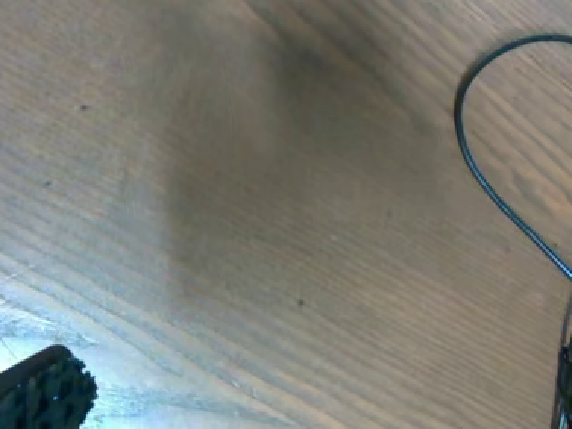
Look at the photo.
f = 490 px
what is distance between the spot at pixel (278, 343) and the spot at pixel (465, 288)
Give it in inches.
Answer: It comes to 4.7in.
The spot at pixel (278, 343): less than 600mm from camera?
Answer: yes
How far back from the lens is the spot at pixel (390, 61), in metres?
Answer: The camera is 0.293m from the spot at pixel (390, 61).
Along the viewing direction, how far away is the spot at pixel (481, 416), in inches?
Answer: It's roughly 11.4in from the lens.
